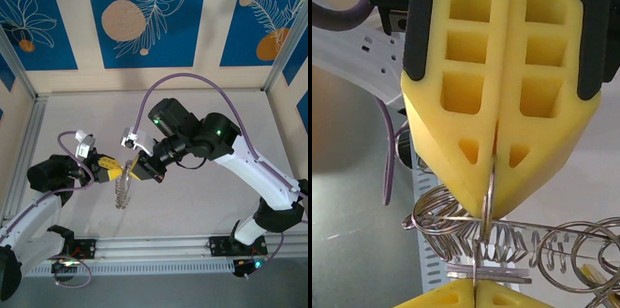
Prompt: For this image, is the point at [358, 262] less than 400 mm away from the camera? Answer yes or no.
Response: no

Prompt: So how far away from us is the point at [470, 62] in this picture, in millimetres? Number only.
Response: 100

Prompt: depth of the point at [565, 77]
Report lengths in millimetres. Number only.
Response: 93

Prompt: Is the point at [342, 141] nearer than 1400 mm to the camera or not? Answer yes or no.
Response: yes

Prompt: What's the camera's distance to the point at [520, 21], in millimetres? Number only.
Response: 96

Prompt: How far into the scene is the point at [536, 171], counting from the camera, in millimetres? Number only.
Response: 91

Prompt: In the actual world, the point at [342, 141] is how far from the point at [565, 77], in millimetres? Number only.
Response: 572

